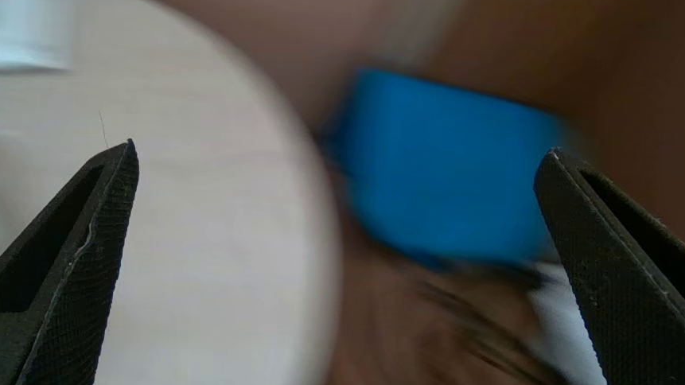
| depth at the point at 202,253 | 384 millimetres |
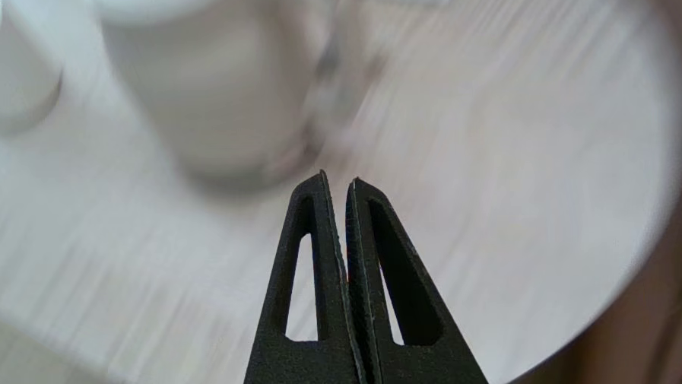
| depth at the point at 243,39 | 289 millimetres |
